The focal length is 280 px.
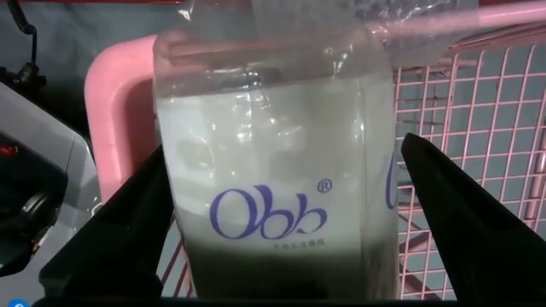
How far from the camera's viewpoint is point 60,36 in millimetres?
748

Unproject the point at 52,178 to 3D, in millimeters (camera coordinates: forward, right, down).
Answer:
(606, -490, 58)

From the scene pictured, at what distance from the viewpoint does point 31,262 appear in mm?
638

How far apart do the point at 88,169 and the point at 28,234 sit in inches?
11.29

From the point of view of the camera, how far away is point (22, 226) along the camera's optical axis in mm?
660

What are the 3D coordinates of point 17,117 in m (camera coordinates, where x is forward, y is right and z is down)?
(0.565, -0.530, -0.074)

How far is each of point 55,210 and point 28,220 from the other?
6.1cm

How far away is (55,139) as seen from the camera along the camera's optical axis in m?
0.578

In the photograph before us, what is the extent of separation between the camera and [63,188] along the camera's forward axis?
0.614 meters

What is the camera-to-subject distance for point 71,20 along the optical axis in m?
0.738

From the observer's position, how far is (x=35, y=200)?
647 millimetres

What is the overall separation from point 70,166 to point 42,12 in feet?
1.524

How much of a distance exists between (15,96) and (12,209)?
27.3 cm

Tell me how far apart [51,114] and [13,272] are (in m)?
0.398

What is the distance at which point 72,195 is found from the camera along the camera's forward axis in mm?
616

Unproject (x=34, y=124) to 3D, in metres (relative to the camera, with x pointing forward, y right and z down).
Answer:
(0.569, -0.498, -0.060)

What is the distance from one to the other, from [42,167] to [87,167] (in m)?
0.097

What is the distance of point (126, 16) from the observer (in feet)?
2.423
